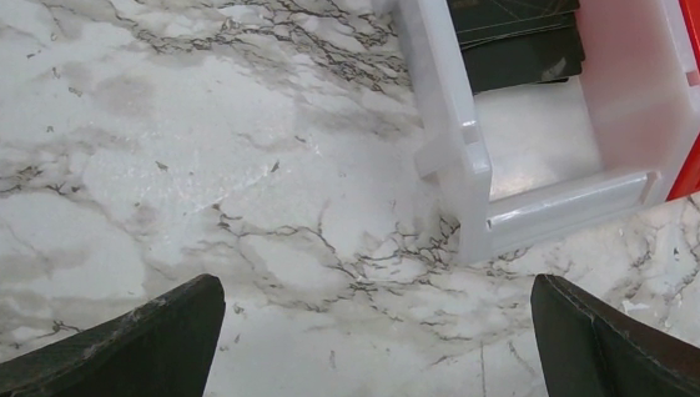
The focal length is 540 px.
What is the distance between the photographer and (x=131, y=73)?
11.16 inches

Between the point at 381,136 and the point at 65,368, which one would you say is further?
the point at 381,136

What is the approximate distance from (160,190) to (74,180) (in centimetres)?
4.0

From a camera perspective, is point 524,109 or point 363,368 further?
point 524,109

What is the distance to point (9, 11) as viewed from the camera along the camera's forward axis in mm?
280

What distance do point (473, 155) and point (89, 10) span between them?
20.5 cm

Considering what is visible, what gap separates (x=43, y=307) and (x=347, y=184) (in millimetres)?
158

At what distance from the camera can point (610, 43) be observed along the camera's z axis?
27.2 centimetres

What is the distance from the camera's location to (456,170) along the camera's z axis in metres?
0.24

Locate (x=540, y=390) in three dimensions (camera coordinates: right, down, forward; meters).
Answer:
(0.107, 0.108, 0.290)

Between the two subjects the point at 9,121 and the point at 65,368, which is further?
the point at 9,121

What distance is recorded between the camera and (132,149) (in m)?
0.28

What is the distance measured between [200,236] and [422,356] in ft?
0.43

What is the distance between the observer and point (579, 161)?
0.993 feet

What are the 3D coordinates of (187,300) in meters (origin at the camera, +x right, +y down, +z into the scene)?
(-0.037, 0.023, 0.127)

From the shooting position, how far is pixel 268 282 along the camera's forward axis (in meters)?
0.28

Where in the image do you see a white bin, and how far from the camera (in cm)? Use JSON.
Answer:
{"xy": [458, 151], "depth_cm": 22.3}

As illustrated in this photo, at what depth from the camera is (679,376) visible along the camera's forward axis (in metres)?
0.07
